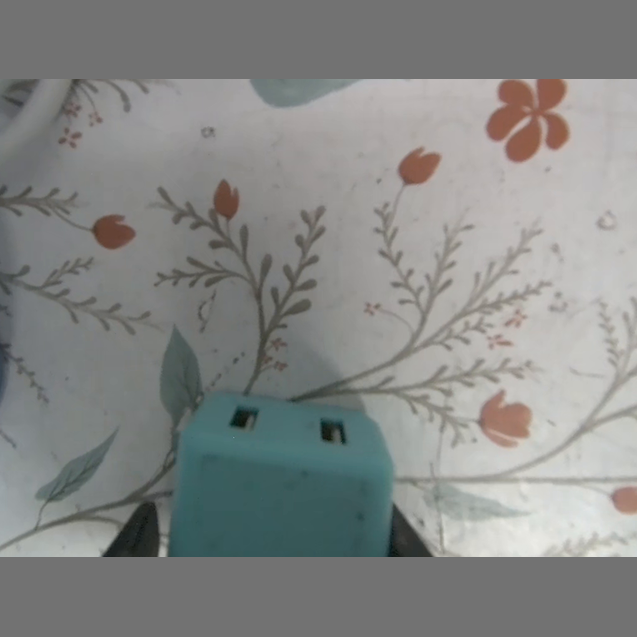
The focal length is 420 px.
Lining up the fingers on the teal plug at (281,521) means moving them 3 millimeters right and 21 millimeters up.
